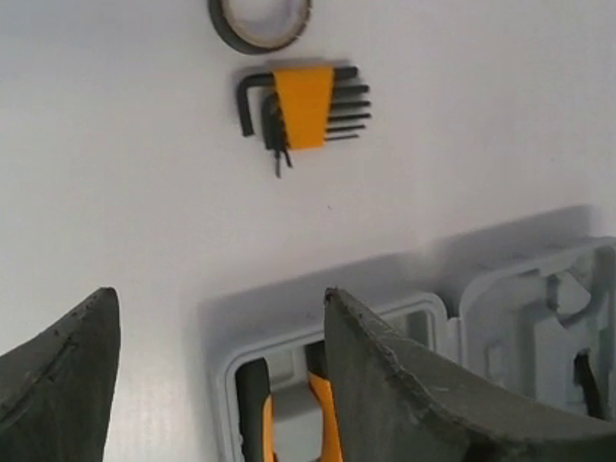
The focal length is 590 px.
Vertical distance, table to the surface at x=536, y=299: 16mm
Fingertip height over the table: 107mm
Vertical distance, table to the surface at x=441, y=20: 0mm
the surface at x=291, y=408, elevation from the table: 15mm
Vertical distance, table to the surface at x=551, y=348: 18mm
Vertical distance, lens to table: 241mm
